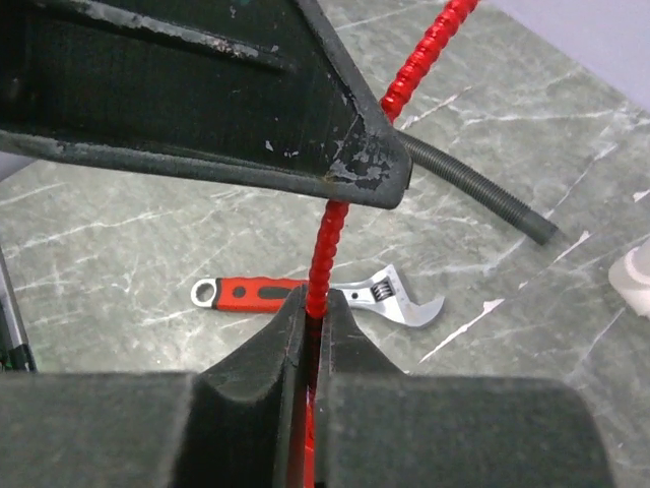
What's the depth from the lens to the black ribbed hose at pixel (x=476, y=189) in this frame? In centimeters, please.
45.0
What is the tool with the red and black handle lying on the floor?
It is an adjustable wrench.
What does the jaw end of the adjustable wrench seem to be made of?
Shiny metal
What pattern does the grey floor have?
Marble-like white veins
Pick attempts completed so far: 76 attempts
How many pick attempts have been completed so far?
76 attempts
